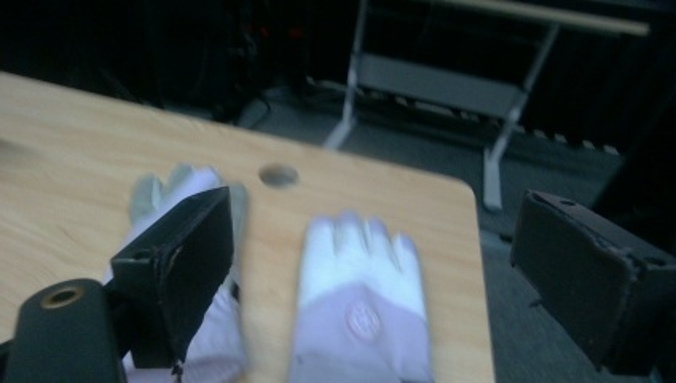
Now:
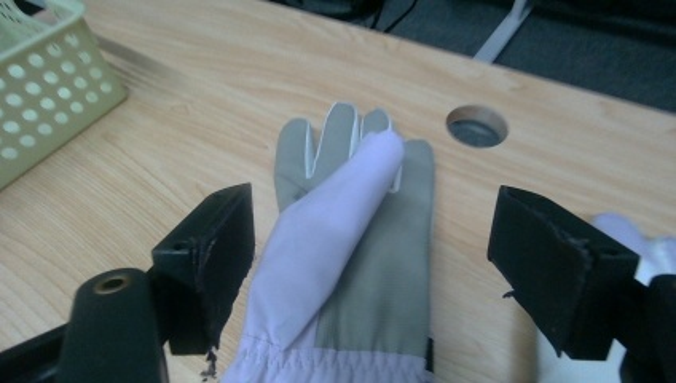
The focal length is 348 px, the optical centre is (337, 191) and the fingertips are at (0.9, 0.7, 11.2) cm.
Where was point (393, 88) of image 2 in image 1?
[222, 156]
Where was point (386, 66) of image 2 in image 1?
[219, 143]
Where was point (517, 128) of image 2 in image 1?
[304, 174]
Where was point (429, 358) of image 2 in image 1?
[235, 293]
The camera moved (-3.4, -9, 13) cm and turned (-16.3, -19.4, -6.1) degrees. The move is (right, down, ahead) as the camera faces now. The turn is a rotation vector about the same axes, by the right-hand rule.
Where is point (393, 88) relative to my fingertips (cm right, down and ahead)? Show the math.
In image 1: (222, 156)
Lens distortion: small
Without the rotation = (222, 156) rotated by (16.3, 19.4, 6.1) degrees = (350, 48)
Shift in x = 350 − 393 = -43 px
Pixels from centre = 350 − 337 = 13 px
Depth = (focal length × move right − pixels from centre × move ahead) / shift = (348 × (-3.4) − 13 × 13) / (-43) = (-1183.2 − 169) / (-43) = -1352.2 / (-43) = 31.4 cm
Right of the camera = (x − centre x) × depth / focal length = (393 − 337) × 31.4 / 348 = 5.1 cm
Down from the camera = (y − centre y) × depth / focal length = (88 − 191) × 31.4 / 348 = -9.3 cm
Offset = (right, down, depth) − fingertips = (5.1, -9.3, 31.4) − (0.9, 0.7, 11.2) = (4.2, -10.0, 20.2) cm
If I closed now, would that point be between the fingertips? no
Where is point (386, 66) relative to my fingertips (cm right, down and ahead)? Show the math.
In image 1: (219, 143)
Lens distortion: small
Without the rotation = (219, 143) rotated by (16.3, 19.4, 6.1) degrees = (348, 33)
Shift in x = 348 − 386 = -38 px
Pixels from centre = 348 − 337 = 11 px
Depth = (focal length × move right − pixels from centre × move ahead) / shift = (348 × (-3.4) − 11 × 13) / (-38) = (-1183.2 − 143) / (-38) = -1326.2 / (-38) = 34.9 cm
Right of the camera = (x − centre x) × depth / focal length = (386 − 337) × 34.9 / 348 = 4.9 cm
Down from the camera = (y − centre y) × depth / focal length = (66 − 191) × 34.9 / 348 = -12.5 cm
Offset = (right, down, depth) − fingertips = (4.9, -12.5, 34.9) − (0.9, 0.7, 11.2) = (4.0, -13.2, 23.7) cm
If I closed now, would that point be between the fingertips? no
